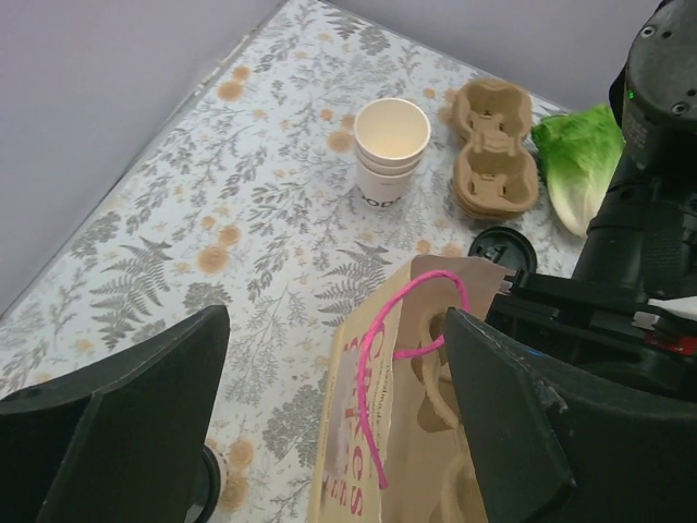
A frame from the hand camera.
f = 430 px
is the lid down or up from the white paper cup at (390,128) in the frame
Down.
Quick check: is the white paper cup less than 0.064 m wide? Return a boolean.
False
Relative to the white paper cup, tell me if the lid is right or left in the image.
Right.
